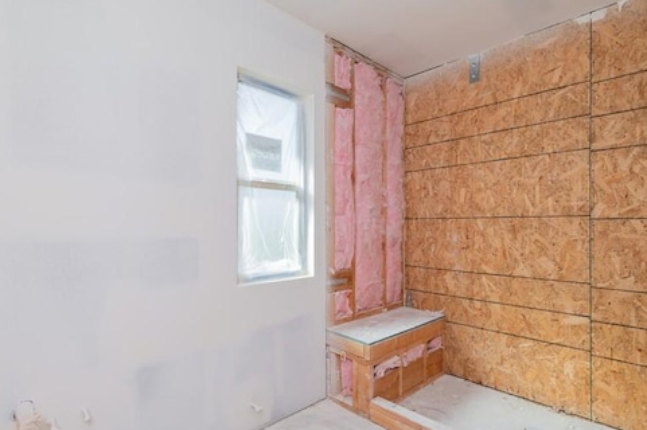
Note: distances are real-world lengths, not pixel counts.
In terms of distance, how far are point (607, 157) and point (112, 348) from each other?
3158mm

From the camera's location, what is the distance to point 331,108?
2.72 m

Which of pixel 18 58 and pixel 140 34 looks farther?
pixel 140 34

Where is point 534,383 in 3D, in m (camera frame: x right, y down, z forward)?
(1.56, 1.28, 2.74)

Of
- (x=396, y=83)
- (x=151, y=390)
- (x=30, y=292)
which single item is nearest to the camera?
(x=30, y=292)

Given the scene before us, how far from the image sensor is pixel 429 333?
300 cm

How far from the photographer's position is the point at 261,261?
2.25 meters

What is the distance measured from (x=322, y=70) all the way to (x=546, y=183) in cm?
184

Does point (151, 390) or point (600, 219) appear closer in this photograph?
point (151, 390)

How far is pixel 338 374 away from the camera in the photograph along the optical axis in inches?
103

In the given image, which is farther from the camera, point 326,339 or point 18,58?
point 326,339

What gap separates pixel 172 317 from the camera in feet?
5.52

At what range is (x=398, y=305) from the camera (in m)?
3.40

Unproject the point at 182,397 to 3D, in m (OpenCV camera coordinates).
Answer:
(-0.75, 0.96, 1.70)

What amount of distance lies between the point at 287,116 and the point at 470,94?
5.40 ft

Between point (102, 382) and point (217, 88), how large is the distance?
1.62 metres

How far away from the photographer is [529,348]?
2.78 meters

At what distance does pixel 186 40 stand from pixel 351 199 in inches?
64.4

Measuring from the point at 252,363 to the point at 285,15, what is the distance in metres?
2.30

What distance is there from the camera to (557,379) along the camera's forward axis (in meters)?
2.64

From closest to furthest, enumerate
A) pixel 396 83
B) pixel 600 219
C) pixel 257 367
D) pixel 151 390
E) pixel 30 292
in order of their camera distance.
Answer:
pixel 30 292, pixel 151 390, pixel 257 367, pixel 600 219, pixel 396 83

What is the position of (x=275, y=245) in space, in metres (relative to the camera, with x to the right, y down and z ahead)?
(-0.35, 0.21, 2.34)

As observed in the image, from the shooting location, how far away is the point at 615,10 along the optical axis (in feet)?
8.31
